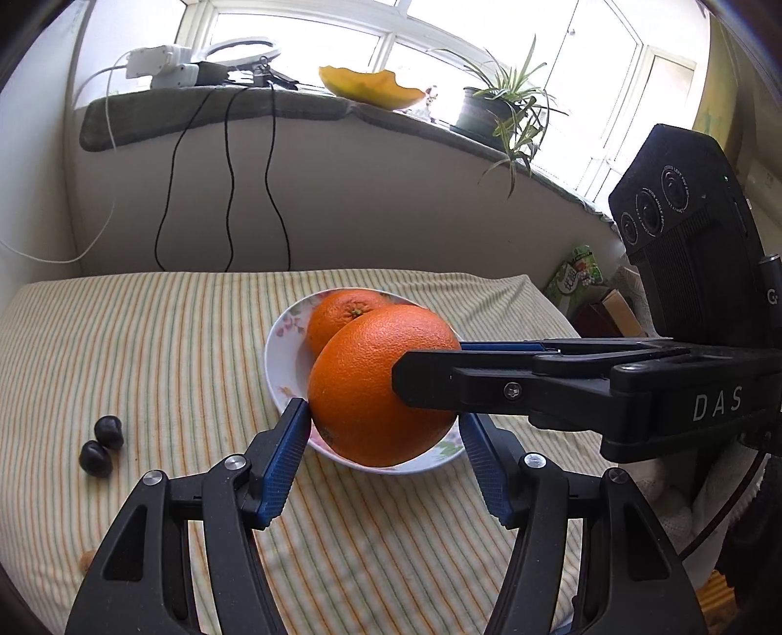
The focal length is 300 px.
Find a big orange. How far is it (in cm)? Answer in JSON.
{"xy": [359, 415], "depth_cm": 9.9}
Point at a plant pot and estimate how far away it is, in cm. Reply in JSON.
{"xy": [479, 115], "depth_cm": 47.2}
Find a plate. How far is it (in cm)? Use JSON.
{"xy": [289, 360], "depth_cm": 21.6}
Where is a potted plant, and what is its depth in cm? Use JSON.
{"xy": [506, 115], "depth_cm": 40.0}
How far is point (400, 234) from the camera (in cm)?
55.0
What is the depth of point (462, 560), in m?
0.154
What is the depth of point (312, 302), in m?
0.258
